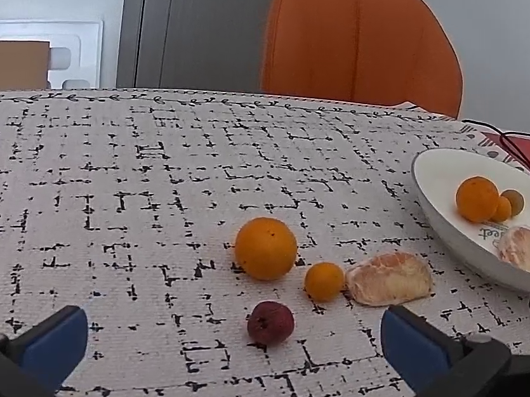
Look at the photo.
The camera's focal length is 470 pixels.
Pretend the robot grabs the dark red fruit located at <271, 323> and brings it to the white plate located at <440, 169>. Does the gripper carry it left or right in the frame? Right.
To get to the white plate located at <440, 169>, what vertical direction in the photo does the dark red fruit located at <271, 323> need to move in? Up.
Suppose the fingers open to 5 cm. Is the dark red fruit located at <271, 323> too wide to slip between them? No.
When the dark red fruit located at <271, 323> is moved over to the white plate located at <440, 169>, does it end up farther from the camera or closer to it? Farther.
